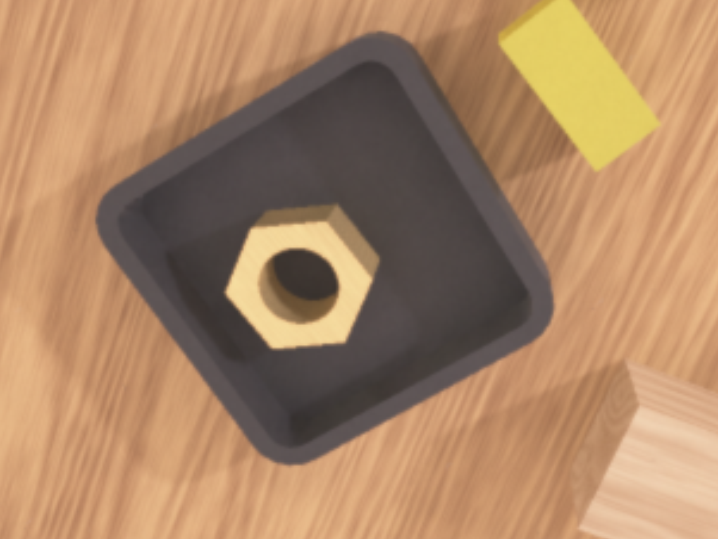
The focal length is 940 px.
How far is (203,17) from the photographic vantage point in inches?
11.49

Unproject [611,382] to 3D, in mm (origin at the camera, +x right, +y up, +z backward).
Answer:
(85, -39, -312)

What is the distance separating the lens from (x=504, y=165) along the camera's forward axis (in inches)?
11.55

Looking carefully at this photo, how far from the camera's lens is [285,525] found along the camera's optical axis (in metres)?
0.346

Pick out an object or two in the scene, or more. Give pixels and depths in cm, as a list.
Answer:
- tray (394,206): 29.9 cm
- block (578,79): 25.1 cm
- nut (277,301): 30.3 cm

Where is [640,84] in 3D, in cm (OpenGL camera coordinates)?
(8.6, 5.7, -27.9)

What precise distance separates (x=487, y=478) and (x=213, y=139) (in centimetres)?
14.8

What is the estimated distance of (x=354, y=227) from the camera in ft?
0.990

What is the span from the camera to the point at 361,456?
1.093 ft

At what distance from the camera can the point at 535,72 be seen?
0.252 meters

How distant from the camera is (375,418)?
302mm

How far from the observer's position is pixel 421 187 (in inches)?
11.66
